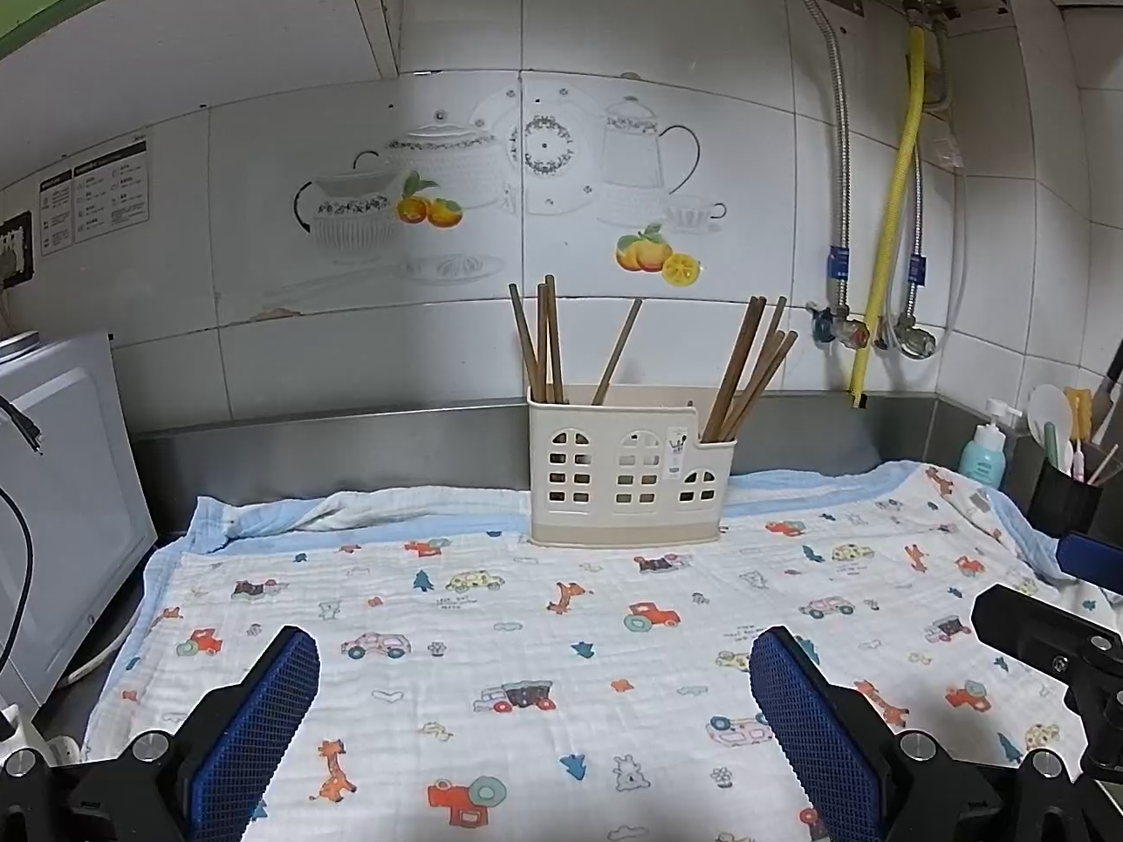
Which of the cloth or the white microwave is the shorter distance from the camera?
The cloth
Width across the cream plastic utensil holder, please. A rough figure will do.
7 in
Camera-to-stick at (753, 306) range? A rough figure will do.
16 in
